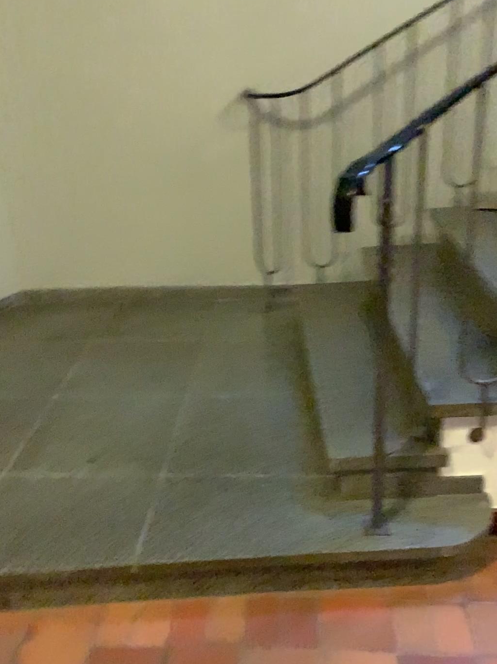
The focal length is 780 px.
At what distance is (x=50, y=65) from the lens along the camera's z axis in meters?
3.78

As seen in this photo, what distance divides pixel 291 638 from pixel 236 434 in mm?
874

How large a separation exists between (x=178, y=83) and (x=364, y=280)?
1.32 metres

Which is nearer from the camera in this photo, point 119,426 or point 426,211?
point 119,426

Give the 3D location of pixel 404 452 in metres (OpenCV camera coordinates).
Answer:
(0.47, 0.36, 2.32)

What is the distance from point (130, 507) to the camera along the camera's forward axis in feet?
7.88

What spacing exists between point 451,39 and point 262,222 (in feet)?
3.94

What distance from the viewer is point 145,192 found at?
13.1 ft

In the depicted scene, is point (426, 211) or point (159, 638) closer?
point (159, 638)

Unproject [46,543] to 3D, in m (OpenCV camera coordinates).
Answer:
(-0.60, 0.62, 2.26)

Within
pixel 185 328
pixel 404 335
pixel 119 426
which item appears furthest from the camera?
pixel 185 328

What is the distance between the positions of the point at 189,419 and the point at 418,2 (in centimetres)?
215

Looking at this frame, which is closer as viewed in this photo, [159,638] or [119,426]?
[159,638]

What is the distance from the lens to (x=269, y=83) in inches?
147

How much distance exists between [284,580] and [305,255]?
7.01 feet

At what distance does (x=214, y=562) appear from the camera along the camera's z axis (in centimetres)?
220

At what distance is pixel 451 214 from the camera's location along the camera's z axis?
3.68m

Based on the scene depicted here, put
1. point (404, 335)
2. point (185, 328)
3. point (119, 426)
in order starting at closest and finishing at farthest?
point (404, 335), point (119, 426), point (185, 328)

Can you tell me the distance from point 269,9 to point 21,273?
1832 mm

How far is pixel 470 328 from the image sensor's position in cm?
269

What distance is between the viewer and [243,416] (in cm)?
291

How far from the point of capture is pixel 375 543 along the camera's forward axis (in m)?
2.19

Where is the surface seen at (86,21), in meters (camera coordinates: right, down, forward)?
(-0.76, -1.45, 3.70)
